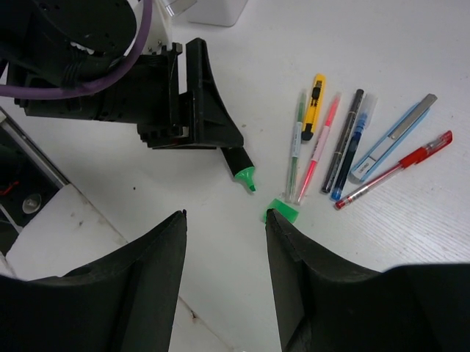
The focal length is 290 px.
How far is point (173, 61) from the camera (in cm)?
25.9
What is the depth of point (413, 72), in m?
0.356
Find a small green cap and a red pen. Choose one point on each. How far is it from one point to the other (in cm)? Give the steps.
Small green cap: pixel (244, 176), depth ≈ 34.0 cm
Red pen: pixel (431, 148), depth ≈ 31.1 cm
Offset across the image ≈ 20.4 cm
Depth offset = 34.0 - 31.1 = 2.9 cm
Total distance = sqrt(offset across the image^2 + depth offset^2) = sqrt(20.4^2 + 2.9^2) = 20.6 cm
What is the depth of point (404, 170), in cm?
31.5
